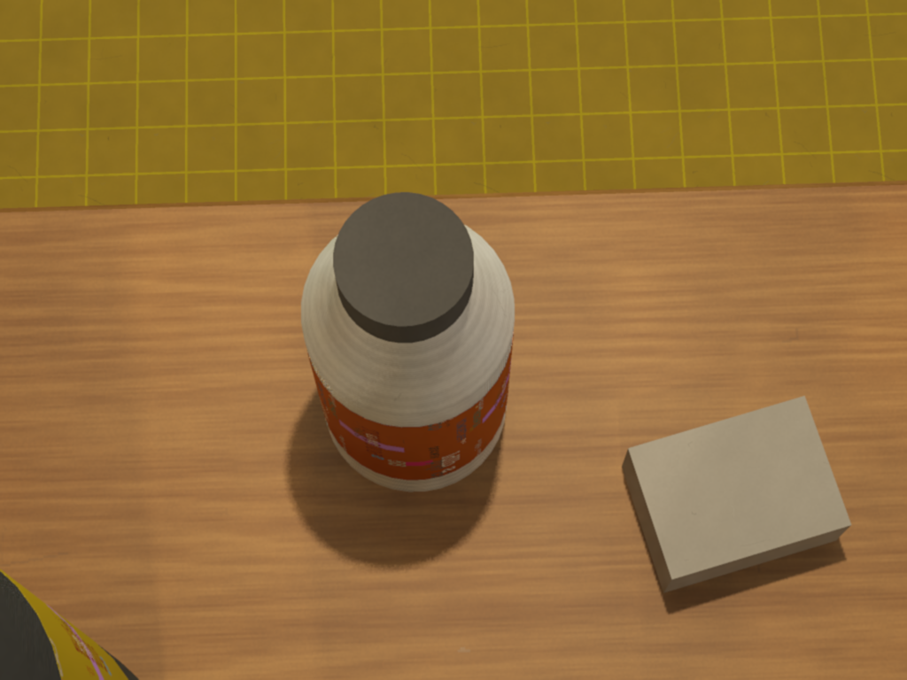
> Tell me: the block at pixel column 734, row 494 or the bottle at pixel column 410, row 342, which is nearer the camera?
The bottle.
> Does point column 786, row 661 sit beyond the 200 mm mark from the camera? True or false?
True.
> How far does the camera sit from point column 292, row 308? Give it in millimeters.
555 mm.
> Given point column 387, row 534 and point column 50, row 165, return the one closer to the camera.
Point column 387, row 534.
